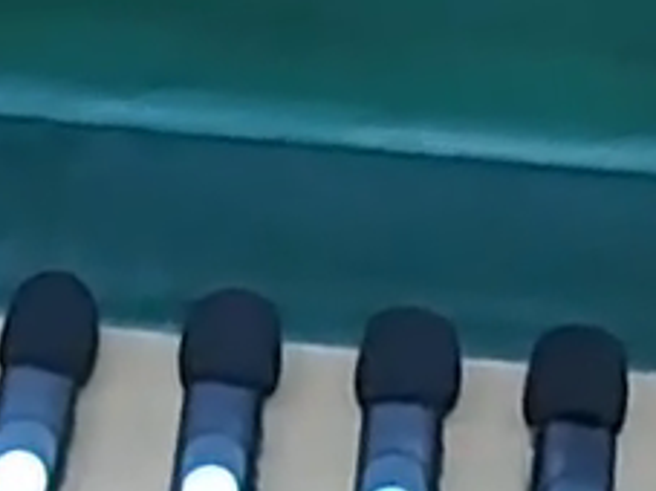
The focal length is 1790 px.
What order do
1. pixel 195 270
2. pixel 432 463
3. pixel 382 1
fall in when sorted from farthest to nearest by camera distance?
1. pixel 382 1
2. pixel 195 270
3. pixel 432 463

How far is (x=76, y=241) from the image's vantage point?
39.2cm

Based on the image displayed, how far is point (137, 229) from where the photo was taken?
0.393 meters

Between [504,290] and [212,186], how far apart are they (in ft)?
0.226

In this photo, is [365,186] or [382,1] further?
[382,1]

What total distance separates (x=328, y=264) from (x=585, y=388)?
0.072m

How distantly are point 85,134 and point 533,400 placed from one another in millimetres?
129

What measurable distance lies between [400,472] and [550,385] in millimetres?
35

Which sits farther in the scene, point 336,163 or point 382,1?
point 382,1

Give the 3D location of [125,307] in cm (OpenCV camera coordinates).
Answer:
(-4.3, 1.3, 38.0)

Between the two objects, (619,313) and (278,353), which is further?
(619,313)

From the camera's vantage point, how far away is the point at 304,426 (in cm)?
34.7

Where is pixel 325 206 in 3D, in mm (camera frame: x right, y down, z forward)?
(-1, -9, 401)

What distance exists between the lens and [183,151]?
0.409m

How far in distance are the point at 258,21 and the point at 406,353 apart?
153 mm

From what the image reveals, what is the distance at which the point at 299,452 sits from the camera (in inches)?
13.61

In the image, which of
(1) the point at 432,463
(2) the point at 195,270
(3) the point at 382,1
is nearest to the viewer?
(1) the point at 432,463

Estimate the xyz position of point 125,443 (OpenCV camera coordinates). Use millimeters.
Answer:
(-39, 39, 348)

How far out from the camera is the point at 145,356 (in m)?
0.357

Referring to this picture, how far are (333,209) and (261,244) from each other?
0.020 metres

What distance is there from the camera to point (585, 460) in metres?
0.336

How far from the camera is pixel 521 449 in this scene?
344 millimetres

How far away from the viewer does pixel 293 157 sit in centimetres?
40.9
